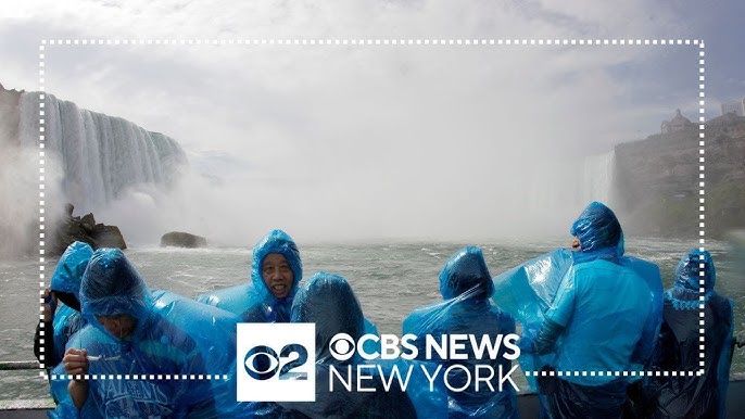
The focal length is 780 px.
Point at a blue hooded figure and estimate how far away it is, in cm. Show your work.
Location: (67, 300)
Opposite edges: (49, 366), (79, 242)
Span in the image = √((79 − 49)² + (366 − 242)²) = 128 px
Actual span ≈ 59.4 cm
Depth = focal length × actual span ÷ span in the image = 780 × 59.4 ÷ 128 = 362.0 cm
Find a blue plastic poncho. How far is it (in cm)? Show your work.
Location: (586, 306)
Opposite edges: (582, 213), (593, 397)
Span in the image = √((593 − 582)² + (397 − 213)²) = 184 px
Actual span ≈ 91.8 cm
Depth = focal length × actual span ÷ span in the image = 780 × 91.8 ÷ 184 = 389.2 cm
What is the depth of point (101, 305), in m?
3.034
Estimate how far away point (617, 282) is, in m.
3.777
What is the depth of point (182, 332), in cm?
318.8
